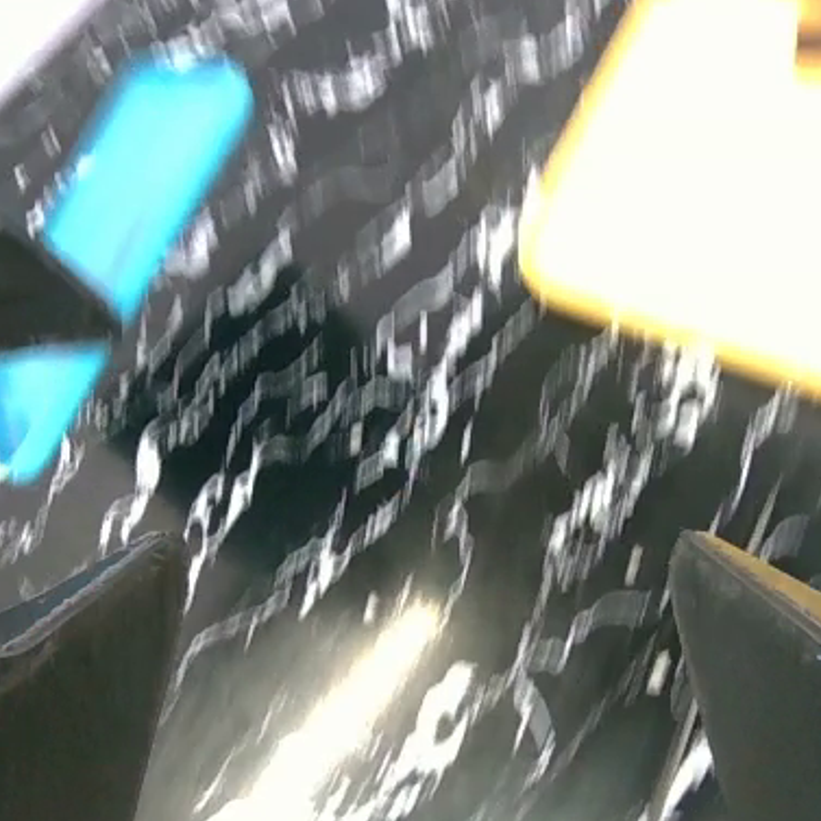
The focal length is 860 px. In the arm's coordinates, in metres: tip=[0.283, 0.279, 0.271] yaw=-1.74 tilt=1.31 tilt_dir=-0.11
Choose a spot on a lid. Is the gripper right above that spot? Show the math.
Lid: pixel (133, 160)
Where the gripper would land: (571, 721)
Error right in the picture ≈ -0.145 m
Error up in the picture ≈ 0.206 m
Picture right, in the arm's axes = (cos(yaw), sin(yaw)) = (cos(-1.74), sin(-1.74)) = (-0.168, -0.986)
Picture up, in the arm's axes = (-sin(yaw), cos(yaw)) = (0.986, -0.168)
Move = error right × picture right + error up × picture up = -0.145 × (-0.168, -0.986) + 0.206 × (0.986, -0.168) = (0.227, 0.108) m
New position = tip + move = (0.283, 0.279) + (0.227, 0.108) = (0.510, 0.387) m
Distance to move = √(0.227² + 0.108²) = 0.251 m
Lined up (within 0.02 m)? 0.251 ≥ 0.02, so no
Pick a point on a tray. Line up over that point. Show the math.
Tray: pixel (776, 282)
Where the gripper would land: (571, 721)
Error right in the picture ≈ 0.119 m
Error up in the picture ≈ 0.203 m
Picture right, in the arm's axes = (cos(yaw), sin(yaw)) = (cos(-1.74), sin(-1.74)) = (-0.168, -0.986)
Picture up, in the arm's axes = (-sin(yaw), cos(yaw)) = (0.986, -0.168)
Move = error right × picture right + error up × picture up = 0.119 × (-0.168, -0.986) + 0.203 × (0.986, -0.168) = (0.180, -0.151) m
New position = tip + move = (0.283, 0.279) + (0.180, -0.151) = (0.463, 0.128) m
Distance to move = √(0.180² + (-0.151)²) = 0.235 m
Lined up before moving (within 0.02 m)? 0.235 ≥ 0.02, so no
